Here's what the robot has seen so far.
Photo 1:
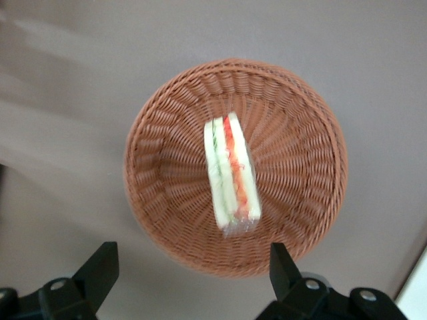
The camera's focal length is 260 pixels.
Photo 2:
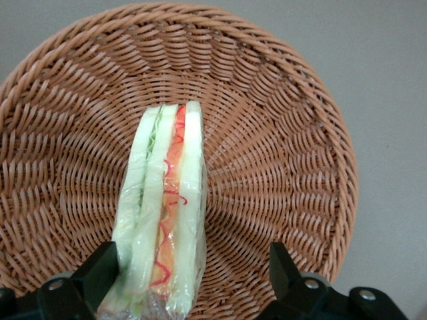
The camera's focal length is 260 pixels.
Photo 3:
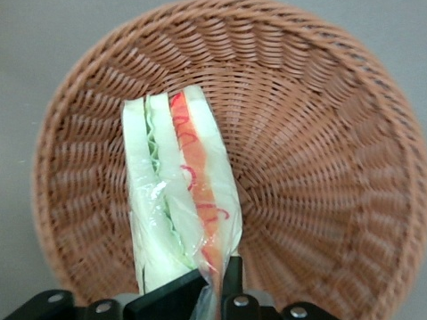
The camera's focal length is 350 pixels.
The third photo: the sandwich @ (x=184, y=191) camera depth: 7 inches
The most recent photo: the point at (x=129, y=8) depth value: 12 inches
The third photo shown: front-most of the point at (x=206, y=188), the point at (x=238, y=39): The point at (x=206, y=188)
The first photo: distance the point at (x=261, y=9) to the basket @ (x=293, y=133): 7 inches
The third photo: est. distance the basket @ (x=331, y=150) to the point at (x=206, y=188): 6 inches
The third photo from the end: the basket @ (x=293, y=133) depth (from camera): 14 inches
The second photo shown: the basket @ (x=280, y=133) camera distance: 9 inches
